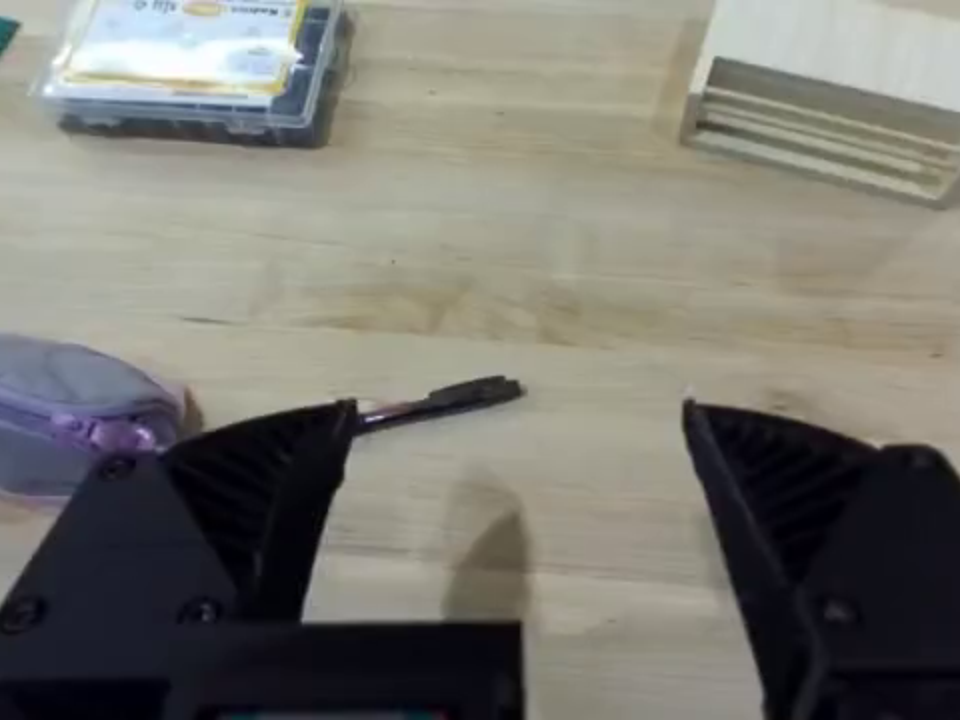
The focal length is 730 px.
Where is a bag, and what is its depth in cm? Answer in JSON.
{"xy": [9, 407], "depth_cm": 36.6}
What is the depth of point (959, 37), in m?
0.473
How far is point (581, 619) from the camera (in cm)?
39.4
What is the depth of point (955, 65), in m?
0.464
